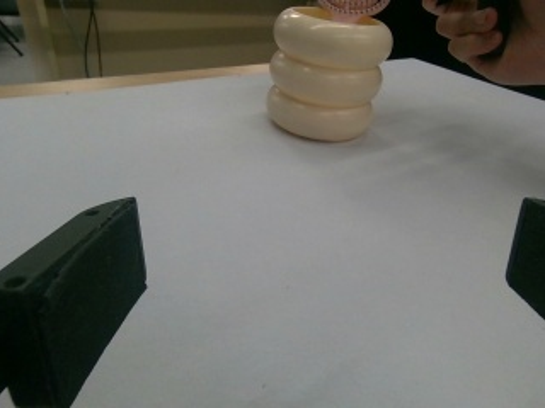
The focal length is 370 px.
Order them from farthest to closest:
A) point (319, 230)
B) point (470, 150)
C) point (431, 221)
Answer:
point (470, 150) → point (431, 221) → point (319, 230)

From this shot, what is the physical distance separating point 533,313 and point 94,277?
0.708ft

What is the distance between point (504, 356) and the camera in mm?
167

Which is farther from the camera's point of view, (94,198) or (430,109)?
(430,109)

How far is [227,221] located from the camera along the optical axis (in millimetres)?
228

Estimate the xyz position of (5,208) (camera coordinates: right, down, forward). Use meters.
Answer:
(-0.154, 0.002, 0.217)

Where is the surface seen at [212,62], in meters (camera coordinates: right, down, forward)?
(-0.263, -0.623, 1.628)

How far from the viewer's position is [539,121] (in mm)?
455

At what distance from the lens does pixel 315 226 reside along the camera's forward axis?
0.233 meters

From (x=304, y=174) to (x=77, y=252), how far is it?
23.2 cm

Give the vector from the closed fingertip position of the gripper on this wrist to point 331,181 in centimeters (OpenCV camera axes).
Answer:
(3.1, -2.0, 17.0)

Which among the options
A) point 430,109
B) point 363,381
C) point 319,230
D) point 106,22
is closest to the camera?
point 363,381

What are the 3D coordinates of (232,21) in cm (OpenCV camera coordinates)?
(-17.0, -78.2, 158.0)

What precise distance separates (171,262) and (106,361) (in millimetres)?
58

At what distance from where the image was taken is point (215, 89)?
1.403 feet

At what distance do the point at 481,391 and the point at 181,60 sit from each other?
5.353 ft

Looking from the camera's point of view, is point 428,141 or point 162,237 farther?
point 428,141

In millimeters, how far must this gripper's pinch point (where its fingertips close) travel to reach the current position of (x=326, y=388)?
80

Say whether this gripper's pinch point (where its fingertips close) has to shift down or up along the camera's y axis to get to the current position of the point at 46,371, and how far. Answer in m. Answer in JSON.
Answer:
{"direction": "down", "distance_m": 0.024}

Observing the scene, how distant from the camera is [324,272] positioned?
201 mm

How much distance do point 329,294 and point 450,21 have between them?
0.279 metres

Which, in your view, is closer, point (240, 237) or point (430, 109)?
point (240, 237)

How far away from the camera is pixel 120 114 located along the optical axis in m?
0.342

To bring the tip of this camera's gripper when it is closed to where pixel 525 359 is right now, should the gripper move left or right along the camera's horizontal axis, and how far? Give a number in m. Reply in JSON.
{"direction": "right", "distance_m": 0.104}

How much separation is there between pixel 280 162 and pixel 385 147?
0.112 meters

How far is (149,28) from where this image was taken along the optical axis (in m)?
1.432

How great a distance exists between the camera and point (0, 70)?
91.79 inches
